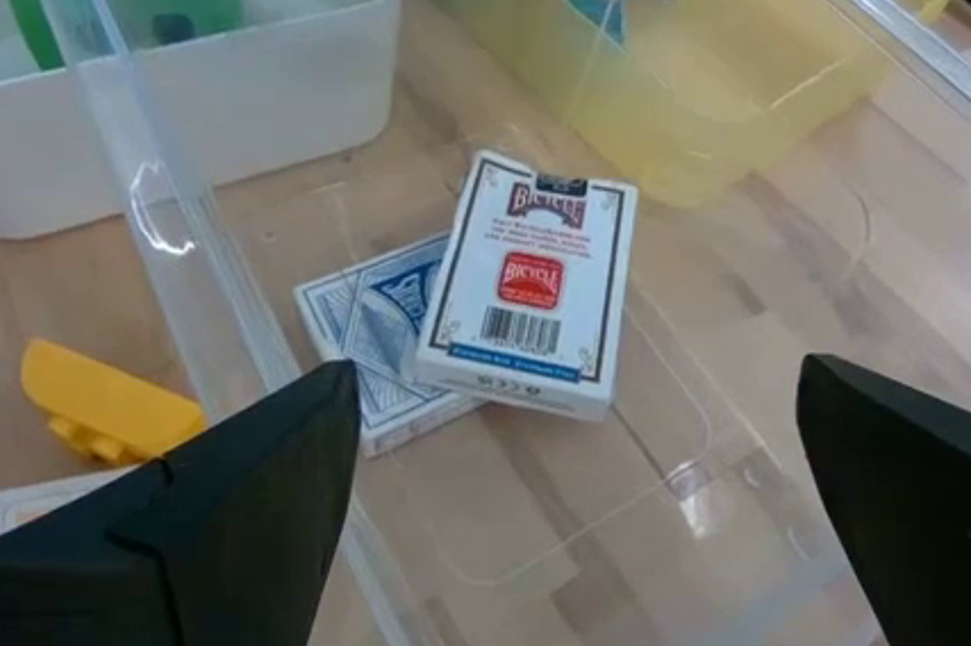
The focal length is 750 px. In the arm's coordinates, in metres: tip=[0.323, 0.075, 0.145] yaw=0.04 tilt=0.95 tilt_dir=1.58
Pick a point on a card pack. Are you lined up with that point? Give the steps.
Card pack: pixel (535, 283)
Spot straight below the gripper: (540, 605)
Gap right in the picture ≈ -0.003 m
Gap up in the picture ≈ 0.098 m
Picture right, in the arm's axes = (cos(yaw), sin(yaw)) = (cos(0.04), sin(0.04)) = (0.999, 0.040)
Picture up, in the arm's axes = (-sin(yaw), cos(yaw)) = (-0.040, 0.999)
Move = gap right × picture right + gap up × picture up = -0.003 × (0.999, 0.040) + 0.098 × (-0.040, 0.999) = (-0.007, 0.098) m
Target = tip + move = (0.323, 0.075) + (-0.007, 0.098) = (0.316, 0.173) m
Distance to move = √((-0.007)² + 0.098²) = 0.098 m
Lined up (within 0.02 m)? 0.098 ≥ 0.02, so no
